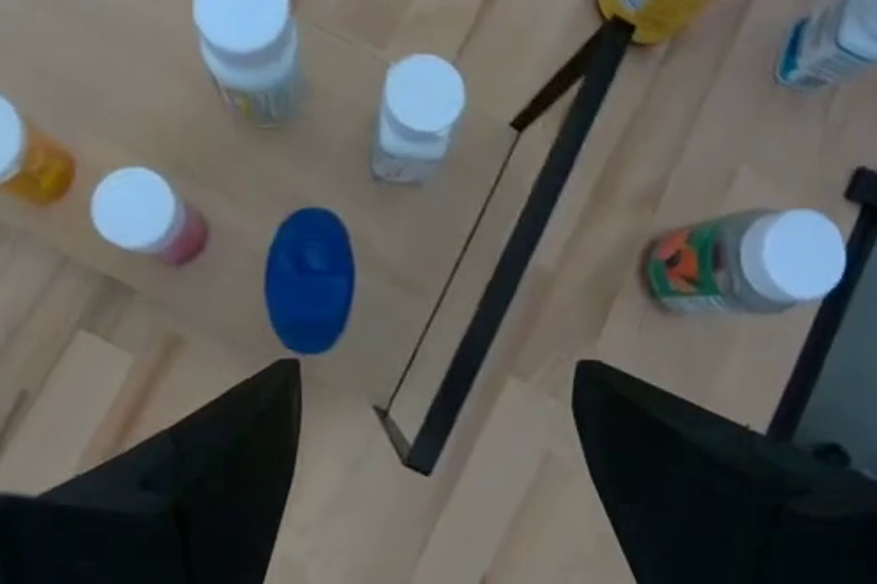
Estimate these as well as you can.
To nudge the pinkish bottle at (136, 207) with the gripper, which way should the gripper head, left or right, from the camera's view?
left
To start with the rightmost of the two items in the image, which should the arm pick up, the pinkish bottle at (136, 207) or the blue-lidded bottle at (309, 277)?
the blue-lidded bottle
